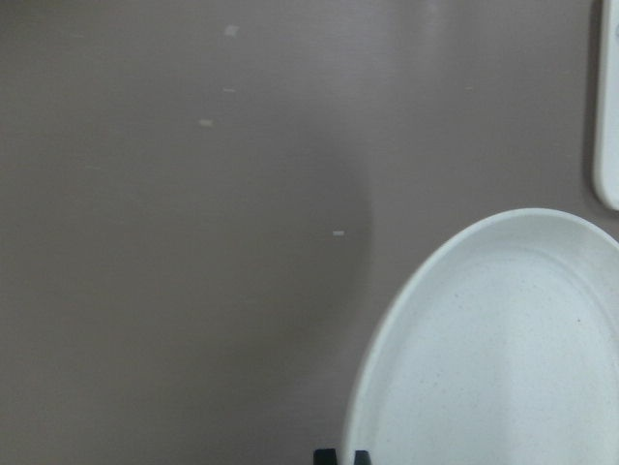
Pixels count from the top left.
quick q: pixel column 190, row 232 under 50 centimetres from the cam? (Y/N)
Y
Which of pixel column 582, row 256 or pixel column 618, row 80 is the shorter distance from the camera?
Pixel column 582, row 256 is closer to the camera.
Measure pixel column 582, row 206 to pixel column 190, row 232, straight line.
It comes to 34.8 centimetres.
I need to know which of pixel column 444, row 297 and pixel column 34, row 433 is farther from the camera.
Pixel column 34, row 433 is more distant.
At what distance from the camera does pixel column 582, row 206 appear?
I'd say 40.6 centimetres.
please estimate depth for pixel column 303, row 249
The depth is 29.5 centimetres.
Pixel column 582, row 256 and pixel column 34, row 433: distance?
28.8 centimetres or so.
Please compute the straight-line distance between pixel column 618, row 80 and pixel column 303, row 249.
35.8 centimetres
